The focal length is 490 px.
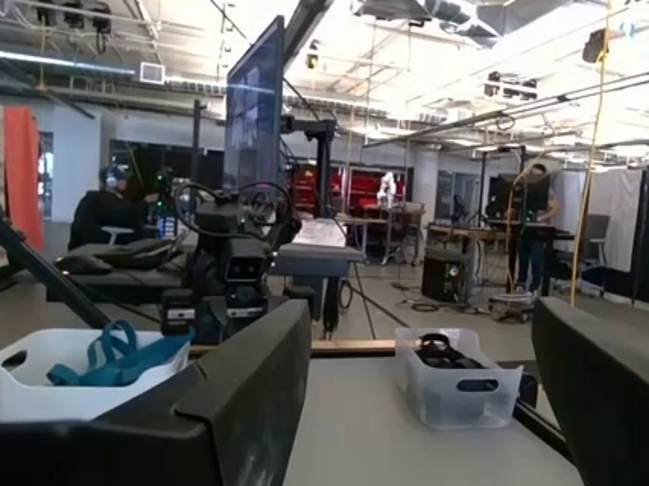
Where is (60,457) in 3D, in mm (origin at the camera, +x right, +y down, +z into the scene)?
(-20, 16, 40)

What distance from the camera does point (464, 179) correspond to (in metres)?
5.142

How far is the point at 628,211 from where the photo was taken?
4710 mm

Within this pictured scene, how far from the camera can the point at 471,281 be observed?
181.62 inches

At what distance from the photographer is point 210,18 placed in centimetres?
487.1

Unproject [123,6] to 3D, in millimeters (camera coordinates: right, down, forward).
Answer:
(-1860, -2213, 4817)

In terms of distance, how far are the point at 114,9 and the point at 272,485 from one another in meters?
5.638

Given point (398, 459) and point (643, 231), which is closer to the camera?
point (398, 459)

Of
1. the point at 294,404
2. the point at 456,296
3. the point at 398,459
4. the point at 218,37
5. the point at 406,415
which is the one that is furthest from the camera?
the point at 218,37

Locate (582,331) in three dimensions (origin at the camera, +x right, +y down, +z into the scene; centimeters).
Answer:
(4.6, 1.6, 8.4)

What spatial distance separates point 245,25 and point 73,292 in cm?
437.6

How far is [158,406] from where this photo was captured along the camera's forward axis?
66 mm

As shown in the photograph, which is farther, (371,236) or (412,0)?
(371,236)

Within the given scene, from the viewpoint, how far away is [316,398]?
703 mm

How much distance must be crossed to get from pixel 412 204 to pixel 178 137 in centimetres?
245.0

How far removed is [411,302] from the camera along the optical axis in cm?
451.2

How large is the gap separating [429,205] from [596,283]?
1.986 m

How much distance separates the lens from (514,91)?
480.3 centimetres

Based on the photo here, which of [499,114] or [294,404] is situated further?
[499,114]

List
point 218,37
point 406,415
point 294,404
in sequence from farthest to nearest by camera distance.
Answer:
point 218,37 → point 406,415 → point 294,404

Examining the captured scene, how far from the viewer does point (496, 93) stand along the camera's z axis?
4839 mm

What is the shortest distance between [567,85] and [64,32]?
4966 millimetres

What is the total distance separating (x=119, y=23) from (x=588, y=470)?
5771 millimetres
